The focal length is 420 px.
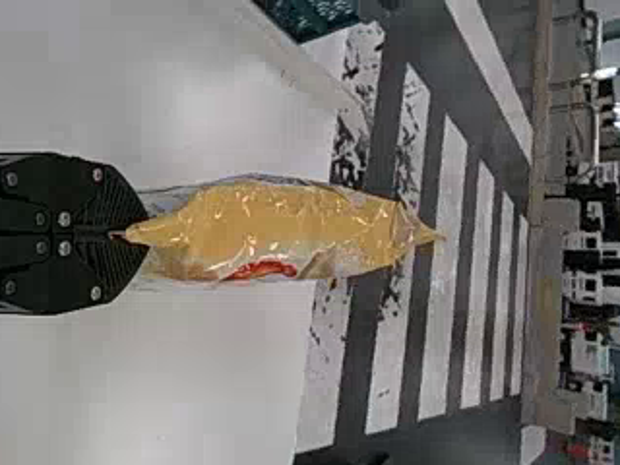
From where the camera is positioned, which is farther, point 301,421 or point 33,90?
point 301,421

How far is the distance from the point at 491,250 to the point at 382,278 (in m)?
2.351

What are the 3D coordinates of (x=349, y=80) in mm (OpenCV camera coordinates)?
(198, -778, 2161)

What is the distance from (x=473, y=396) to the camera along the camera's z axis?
3.924 metres

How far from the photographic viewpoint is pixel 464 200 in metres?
3.661

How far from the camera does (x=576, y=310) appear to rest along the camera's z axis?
8.609 m

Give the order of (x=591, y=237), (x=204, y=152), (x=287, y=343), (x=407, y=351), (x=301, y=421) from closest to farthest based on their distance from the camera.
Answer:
1. (x=204, y=152)
2. (x=287, y=343)
3. (x=301, y=421)
4. (x=407, y=351)
5. (x=591, y=237)

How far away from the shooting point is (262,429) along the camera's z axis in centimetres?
54.4

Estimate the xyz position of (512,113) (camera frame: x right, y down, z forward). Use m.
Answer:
(2.376, -1.409, 5.116)

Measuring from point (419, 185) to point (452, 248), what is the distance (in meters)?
0.800

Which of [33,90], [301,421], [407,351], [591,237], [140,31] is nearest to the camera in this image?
[33,90]

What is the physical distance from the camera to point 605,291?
27.052 feet

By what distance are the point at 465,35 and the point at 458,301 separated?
227.4cm

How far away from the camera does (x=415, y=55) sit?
284.2cm

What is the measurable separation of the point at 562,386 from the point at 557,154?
433.5 cm

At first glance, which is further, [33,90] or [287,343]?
[287,343]

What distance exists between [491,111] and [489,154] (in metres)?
0.458

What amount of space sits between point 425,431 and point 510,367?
2621mm

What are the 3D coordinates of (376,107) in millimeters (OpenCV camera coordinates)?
(370, -704, 2395)

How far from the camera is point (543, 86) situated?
6.176 metres

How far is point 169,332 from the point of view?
16.92 inches

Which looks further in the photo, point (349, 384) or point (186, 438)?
point (349, 384)

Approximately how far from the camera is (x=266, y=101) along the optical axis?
0.550 m
